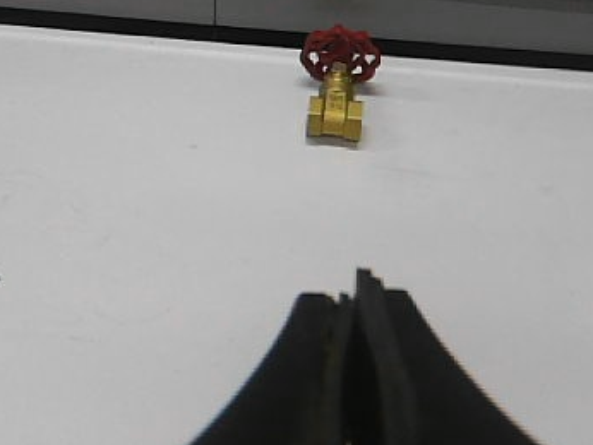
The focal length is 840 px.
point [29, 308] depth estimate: 414 millimeters
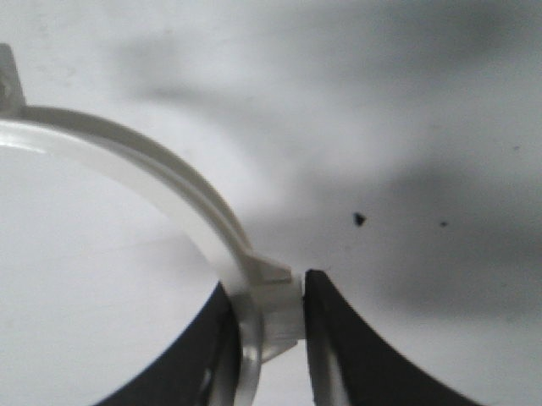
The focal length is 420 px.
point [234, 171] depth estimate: 159 millimeters
